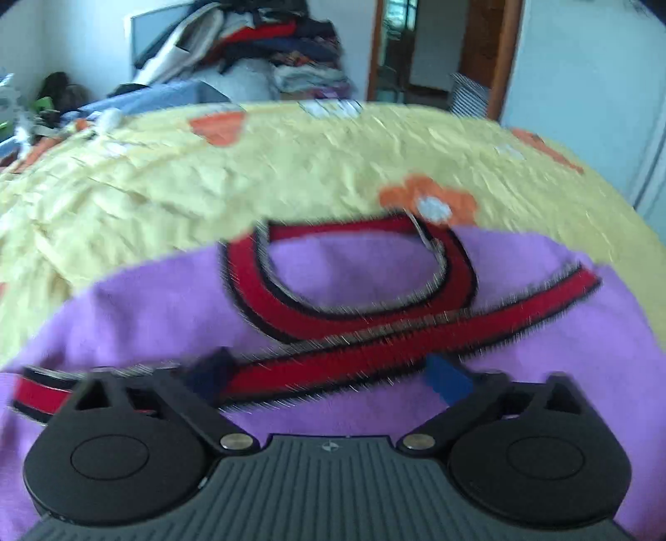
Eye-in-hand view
Input: Would you say the spot at [393, 359] sits under 270 mm away from the camera? Write 1 for yes and 0 for no.
Output: 1
Input: How far from the camera would you say the spot at [462, 88] is in millimetres?
Output: Approximately 1416 mm
Input: Work out how far the spot at [389, 333] is from the camera's viewpoint. Report lengths in millimetres.
Output: Approximately 164 mm
Input: What's the camera depth reading for the spot at [187, 131] in millimetres?
Output: Approximately 374 mm
